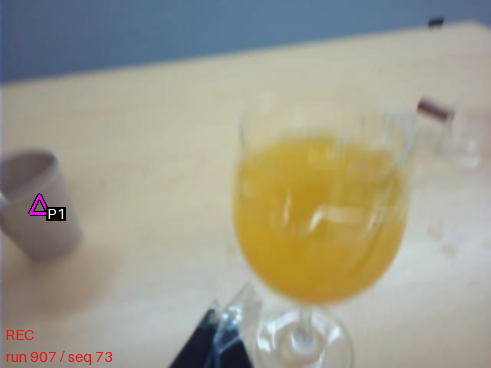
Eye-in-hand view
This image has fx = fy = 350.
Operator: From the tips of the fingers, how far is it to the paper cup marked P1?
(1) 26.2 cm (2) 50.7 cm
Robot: (1) 26.2 cm
